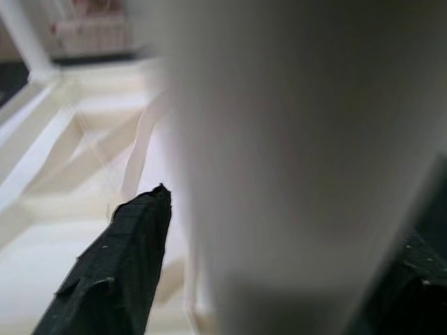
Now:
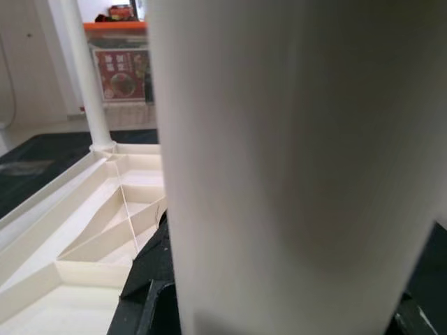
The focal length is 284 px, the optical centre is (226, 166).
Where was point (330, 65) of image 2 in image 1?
out of view
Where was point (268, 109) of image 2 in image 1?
out of view
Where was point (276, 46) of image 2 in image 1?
out of view
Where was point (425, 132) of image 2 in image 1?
out of view
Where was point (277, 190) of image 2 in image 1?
out of view
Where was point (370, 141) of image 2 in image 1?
out of view
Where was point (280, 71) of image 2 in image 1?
out of view
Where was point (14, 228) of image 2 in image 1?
out of view
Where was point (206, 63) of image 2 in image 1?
out of view
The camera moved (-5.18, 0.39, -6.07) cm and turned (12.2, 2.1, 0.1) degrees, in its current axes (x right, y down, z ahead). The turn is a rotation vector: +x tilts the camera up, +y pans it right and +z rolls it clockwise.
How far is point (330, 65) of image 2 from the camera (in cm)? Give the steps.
Match in image 1: out of view, so can't triangulate
Depth by eye ≈ 4.4 cm
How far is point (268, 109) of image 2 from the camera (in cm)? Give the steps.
Match in image 1: out of view, so can't triangulate
Depth by eye ≈ 4.8 cm
